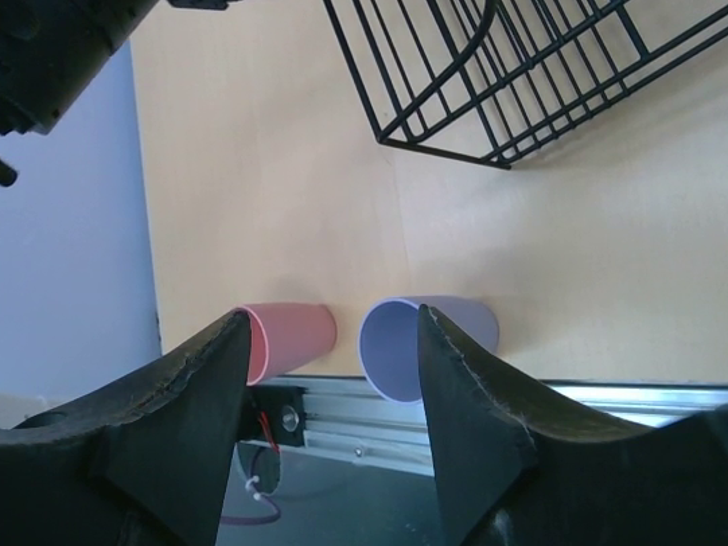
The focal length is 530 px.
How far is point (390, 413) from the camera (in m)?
0.529
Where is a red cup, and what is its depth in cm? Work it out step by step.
Location: (292, 334)
Opposite edges: (284, 303), (294, 369)
Span in the image = √((294 - 284)² + (369 - 303)²) = 67 px
True span ≈ 6.4 cm
Depth = focal length · true span / span in the image = 530 · 6.4 / 67 = 50.6 cm
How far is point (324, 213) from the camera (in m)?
0.578
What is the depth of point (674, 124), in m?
0.352
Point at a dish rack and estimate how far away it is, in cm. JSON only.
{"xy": [517, 31], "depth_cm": 42.2}
